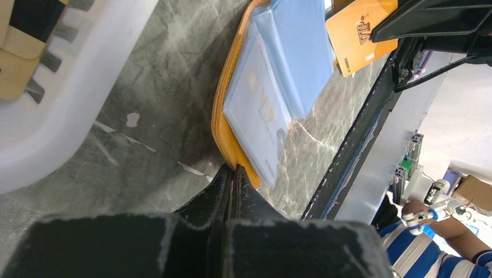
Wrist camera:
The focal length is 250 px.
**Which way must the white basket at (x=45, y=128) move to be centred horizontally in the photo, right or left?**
right

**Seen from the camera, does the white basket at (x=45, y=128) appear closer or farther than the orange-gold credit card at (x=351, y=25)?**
closer

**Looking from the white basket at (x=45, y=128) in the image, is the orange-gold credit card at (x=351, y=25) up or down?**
up

